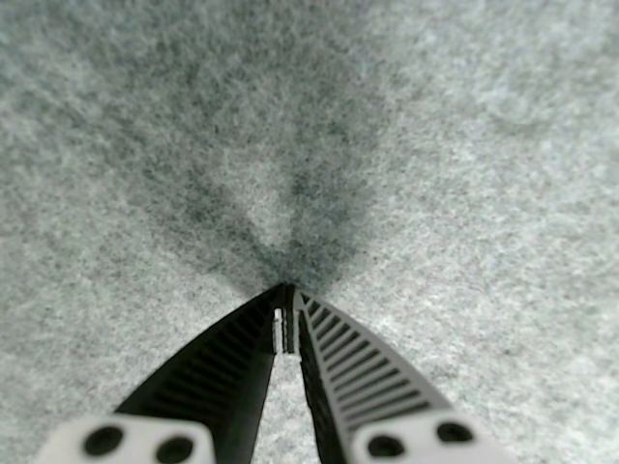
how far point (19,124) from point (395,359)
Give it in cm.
That's roughly 11.8 cm.

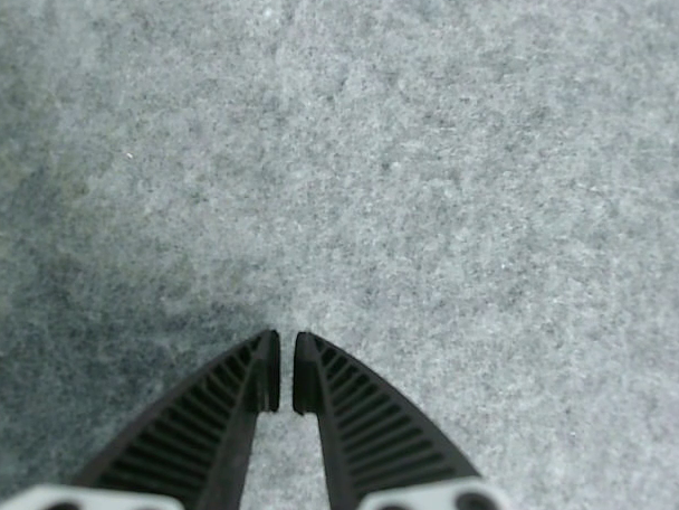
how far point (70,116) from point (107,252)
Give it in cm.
That's roughly 4.4 cm.

